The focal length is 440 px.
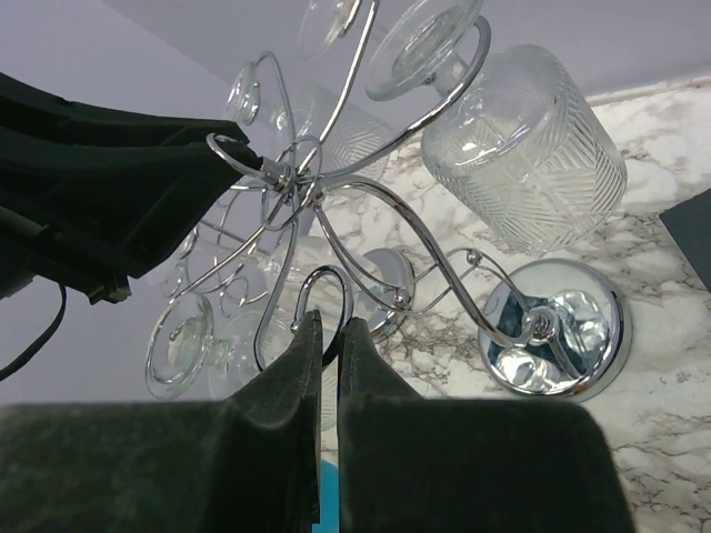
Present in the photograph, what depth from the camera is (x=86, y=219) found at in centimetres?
18.9

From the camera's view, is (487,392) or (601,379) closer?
(601,379)

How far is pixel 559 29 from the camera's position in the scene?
44.9 centimetres

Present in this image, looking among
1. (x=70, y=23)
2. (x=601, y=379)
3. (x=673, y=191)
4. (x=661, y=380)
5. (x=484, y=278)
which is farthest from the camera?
(x=70, y=23)

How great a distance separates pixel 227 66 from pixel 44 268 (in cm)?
66.9

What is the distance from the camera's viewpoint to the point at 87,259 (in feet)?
0.66

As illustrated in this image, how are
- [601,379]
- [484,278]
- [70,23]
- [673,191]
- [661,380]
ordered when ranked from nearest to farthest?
[661,380] < [601,379] < [673,191] < [484,278] < [70,23]

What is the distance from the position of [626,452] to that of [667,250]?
0.18 m

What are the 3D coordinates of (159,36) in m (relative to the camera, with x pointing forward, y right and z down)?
(0.726, -0.336, -0.394)

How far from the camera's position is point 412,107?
67.9 centimetres

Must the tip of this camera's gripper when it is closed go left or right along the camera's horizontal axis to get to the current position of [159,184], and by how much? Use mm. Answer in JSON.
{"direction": "left", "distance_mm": 86}

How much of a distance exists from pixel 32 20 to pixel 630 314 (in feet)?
2.81

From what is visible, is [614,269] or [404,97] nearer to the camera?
[614,269]

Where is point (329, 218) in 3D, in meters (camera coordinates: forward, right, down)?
(0.834, -0.056, -0.098)

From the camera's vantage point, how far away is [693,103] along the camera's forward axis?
419mm

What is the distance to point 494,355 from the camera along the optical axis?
1.482 ft

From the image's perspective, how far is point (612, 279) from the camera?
1.348 ft

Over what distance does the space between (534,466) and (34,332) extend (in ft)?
2.65

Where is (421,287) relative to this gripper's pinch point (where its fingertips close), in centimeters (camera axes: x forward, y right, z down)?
(43.9, 9.0, 0.4)

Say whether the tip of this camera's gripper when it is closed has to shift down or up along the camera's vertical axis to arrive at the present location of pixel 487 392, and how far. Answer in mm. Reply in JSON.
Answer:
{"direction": "down", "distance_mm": 111}

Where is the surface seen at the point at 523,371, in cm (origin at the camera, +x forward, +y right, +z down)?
(42.3, 16.1, 9.9)

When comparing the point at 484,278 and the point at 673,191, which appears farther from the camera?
the point at 484,278

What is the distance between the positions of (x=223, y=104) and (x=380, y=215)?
36.8 cm

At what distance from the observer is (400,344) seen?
577 millimetres

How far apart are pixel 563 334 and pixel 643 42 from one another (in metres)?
0.30

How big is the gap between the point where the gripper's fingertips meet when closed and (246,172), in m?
0.11

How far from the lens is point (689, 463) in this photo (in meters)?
0.32
